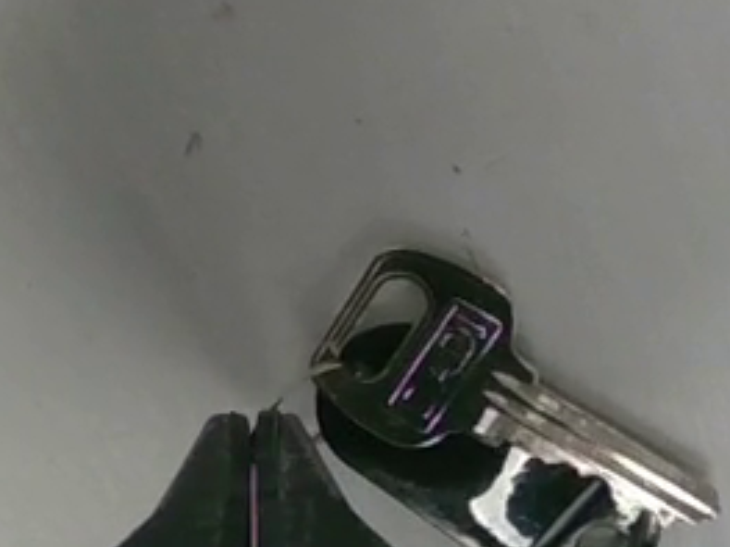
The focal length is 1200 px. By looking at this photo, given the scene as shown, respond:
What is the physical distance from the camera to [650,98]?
13.4cm

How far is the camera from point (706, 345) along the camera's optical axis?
14.6 cm

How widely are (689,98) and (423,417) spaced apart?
0.050m

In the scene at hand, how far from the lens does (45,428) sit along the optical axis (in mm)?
172

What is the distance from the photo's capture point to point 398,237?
148 mm

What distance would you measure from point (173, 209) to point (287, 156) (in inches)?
0.68

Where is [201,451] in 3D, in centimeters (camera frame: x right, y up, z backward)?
(-1.8, -1.9, -12.6)

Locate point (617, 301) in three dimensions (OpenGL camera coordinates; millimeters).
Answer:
(30, -3, -146)

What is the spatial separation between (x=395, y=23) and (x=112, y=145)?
0.040m

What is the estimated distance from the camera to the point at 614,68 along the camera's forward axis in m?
0.134

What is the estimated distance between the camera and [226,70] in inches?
5.61

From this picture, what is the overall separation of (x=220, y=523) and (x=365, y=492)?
6.1 cm

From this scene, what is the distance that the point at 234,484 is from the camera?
11.5 centimetres

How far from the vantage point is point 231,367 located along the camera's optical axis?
16.1 cm

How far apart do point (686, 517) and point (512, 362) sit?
0.032 metres

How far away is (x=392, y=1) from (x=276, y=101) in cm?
1.9

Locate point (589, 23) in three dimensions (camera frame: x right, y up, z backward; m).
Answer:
(0.024, 0.027, -0.132)

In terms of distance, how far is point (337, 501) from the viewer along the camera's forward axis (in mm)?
110
